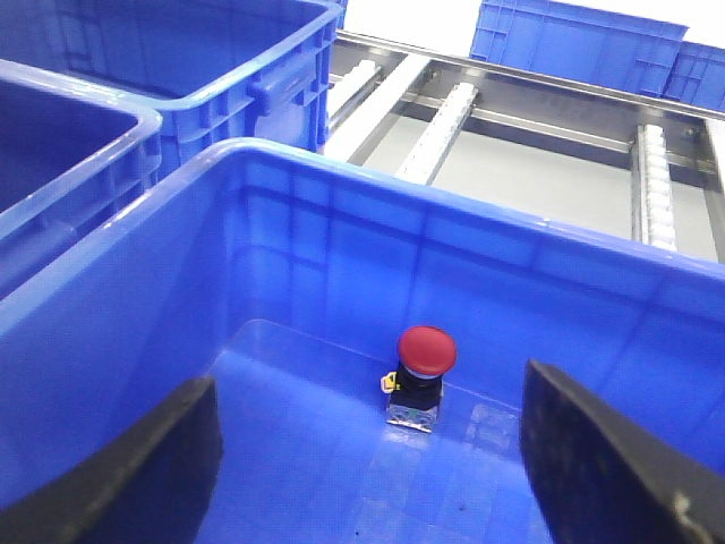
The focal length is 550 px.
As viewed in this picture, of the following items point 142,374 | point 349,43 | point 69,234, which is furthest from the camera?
point 349,43

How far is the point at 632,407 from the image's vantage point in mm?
366

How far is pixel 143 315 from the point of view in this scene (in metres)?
0.311

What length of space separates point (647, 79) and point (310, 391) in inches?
39.31

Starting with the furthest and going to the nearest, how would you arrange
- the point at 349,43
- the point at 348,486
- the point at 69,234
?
the point at 349,43
the point at 348,486
the point at 69,234

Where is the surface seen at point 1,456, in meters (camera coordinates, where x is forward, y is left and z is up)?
(0.241, 0.157, -0.084)

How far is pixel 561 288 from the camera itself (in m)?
0.332

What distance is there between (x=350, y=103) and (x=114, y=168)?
0.561 m

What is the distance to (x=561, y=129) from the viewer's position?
2.899 ft

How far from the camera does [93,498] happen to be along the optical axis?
7.3 cm

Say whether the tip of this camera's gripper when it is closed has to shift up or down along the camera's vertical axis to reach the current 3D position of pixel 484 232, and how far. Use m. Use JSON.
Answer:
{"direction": "up", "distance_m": 0.048}

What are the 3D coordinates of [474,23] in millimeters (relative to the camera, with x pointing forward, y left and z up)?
(1184, -227, 502)

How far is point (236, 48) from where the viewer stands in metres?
0.666

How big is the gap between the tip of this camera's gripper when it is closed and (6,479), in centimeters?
21.6

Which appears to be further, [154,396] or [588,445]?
[154,396]

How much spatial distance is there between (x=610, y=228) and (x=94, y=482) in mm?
729

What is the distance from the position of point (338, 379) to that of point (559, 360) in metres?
0.156

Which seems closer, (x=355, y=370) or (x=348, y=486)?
(x=348, y=486)

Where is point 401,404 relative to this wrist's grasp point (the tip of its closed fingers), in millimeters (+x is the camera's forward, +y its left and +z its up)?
(252, -22, -64)

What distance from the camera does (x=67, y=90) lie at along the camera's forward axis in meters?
0.388

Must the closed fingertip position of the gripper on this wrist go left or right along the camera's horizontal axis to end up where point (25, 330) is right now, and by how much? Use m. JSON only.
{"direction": "left", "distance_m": 0.144}

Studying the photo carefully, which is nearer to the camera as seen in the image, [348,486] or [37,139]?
[348,486]

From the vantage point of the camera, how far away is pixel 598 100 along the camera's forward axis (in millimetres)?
845

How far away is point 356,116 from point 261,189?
408 mm

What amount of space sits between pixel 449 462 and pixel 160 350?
0.199 meters

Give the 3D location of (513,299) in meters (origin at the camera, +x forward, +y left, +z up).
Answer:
(0.349, -0.092, -0.025)

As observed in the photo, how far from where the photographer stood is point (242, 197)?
0.373 meters
